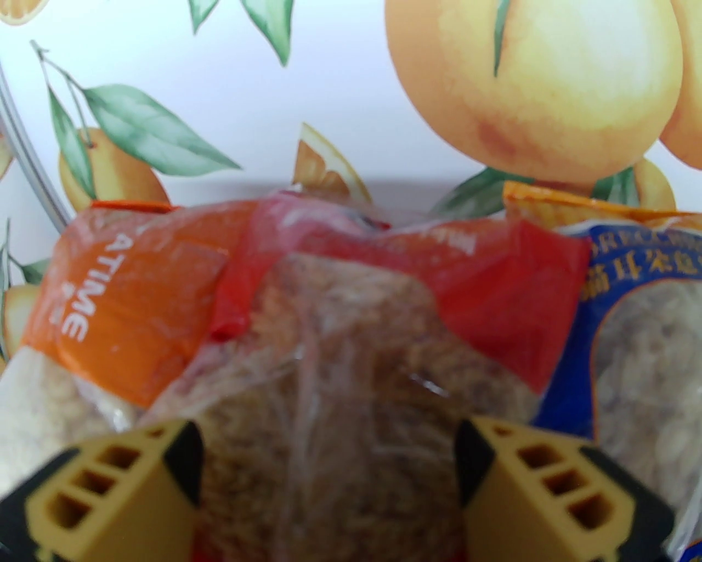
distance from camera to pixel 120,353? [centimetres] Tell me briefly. Somewhere near 14.2 cm.
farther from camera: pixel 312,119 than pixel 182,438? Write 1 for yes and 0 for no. 1
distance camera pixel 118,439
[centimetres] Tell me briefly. 6.9 cm or so.
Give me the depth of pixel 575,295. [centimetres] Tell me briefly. Estimated at 12.3 cm.
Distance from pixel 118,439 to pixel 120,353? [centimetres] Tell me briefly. Just about 8.5 cm.
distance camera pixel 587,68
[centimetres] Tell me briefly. 22.1 cm, roughly.
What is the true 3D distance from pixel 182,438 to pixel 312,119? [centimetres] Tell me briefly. Around 33.2 cm.
